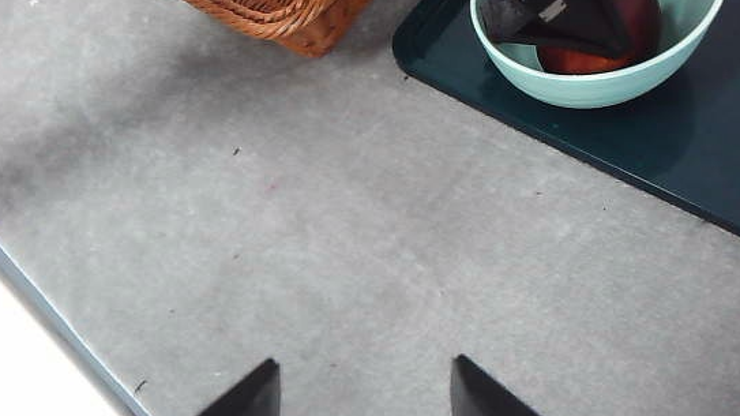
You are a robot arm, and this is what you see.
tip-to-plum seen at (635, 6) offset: Right by 5 in / up by 3 in / forward by 8 in
